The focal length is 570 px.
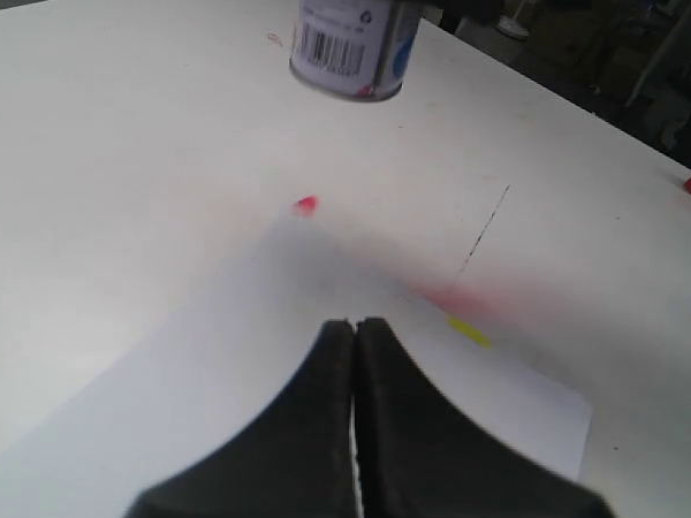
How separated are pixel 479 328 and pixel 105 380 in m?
0.235

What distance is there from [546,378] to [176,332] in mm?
233

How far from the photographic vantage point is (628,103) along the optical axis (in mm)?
3241

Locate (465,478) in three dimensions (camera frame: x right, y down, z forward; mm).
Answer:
(13, 24, 63)

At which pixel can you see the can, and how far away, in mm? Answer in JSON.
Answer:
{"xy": [352, 40], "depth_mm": 238}

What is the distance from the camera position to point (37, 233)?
0.324 metres

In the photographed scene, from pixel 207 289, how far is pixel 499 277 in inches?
8.86

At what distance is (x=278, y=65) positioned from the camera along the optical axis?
1.840 feet

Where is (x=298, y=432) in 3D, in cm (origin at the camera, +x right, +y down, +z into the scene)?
(-0.6, 2.2, 7.4)

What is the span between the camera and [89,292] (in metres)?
0.309

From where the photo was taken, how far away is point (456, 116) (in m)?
0.614

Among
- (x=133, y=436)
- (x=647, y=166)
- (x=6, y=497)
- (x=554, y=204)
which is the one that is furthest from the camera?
(x=647, y=166)

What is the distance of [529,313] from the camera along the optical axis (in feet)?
1.375

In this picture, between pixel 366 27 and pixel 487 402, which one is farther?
pixel 487 402

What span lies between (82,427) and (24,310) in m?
0.075

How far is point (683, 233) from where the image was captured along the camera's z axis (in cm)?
59.9

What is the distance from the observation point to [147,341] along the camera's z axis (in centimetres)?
29.4

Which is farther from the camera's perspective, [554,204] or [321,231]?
[554,204]
